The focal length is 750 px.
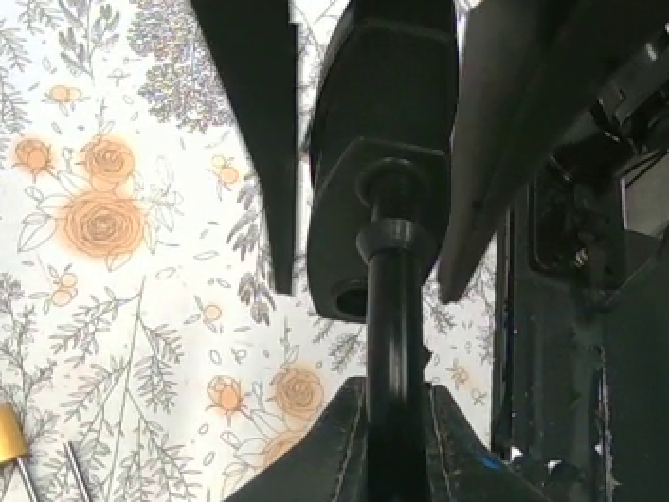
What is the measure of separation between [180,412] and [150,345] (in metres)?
0.039

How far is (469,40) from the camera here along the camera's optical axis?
7.55 inches

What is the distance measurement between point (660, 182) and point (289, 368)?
12.54 inches

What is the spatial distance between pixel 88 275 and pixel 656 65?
1.062 feet

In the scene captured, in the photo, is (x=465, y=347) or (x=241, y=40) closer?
(x=241, y=40)

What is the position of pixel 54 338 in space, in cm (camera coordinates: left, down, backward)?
(14.1, 4.5, -38.8)

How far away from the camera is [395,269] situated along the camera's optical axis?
4.80 inches

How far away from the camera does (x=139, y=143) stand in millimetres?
451

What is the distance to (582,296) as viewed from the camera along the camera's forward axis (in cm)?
47.9

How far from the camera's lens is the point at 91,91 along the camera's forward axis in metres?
0.460

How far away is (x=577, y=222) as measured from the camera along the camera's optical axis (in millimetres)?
496

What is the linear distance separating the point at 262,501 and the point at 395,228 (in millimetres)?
55

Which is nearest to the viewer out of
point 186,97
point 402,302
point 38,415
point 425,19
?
point 402,302

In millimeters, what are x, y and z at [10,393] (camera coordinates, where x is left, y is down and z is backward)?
(157, 70, -371)

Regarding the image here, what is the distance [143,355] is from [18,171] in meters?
0.125

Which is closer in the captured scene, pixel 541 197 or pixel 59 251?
pixel 59 251

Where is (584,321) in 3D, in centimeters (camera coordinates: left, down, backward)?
(-16.4, 4.6, -47.1)

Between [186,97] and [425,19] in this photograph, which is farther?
[186,97]

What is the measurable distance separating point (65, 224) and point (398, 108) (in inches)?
12.87

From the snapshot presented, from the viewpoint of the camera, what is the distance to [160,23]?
494 mm

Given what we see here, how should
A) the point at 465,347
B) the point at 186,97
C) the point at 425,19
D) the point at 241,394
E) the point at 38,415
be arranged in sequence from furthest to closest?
the point at 186,97, the point at 465,347, the point at 241,394, the point at 38,415, the point at 425,19

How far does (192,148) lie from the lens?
1.504ft

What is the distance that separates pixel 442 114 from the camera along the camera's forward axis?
0.132 metres
